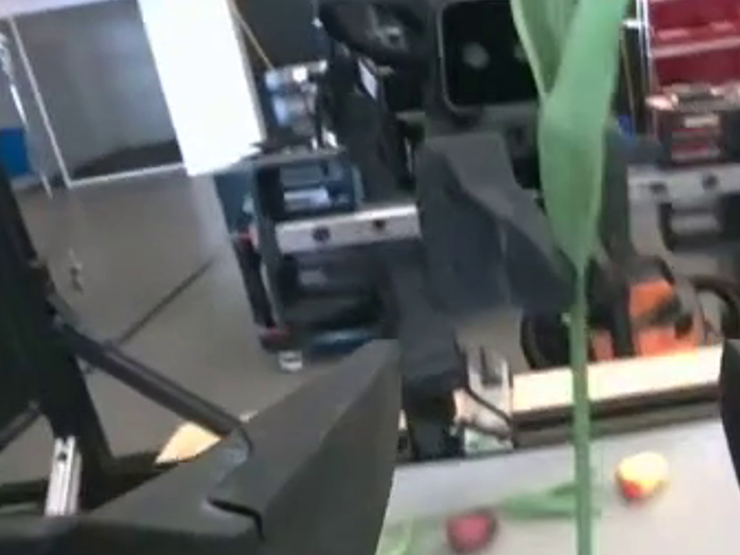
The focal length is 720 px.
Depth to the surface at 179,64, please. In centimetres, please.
approximately 458.8 centimetres

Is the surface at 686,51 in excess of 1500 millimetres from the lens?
yep

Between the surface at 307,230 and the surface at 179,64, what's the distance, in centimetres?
approximately 466.4 centimetres

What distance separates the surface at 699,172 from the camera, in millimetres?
approximately 245 millimetres

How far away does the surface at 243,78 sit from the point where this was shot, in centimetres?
approximately 460.6 centimetres

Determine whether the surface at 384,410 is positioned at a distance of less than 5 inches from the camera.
yep

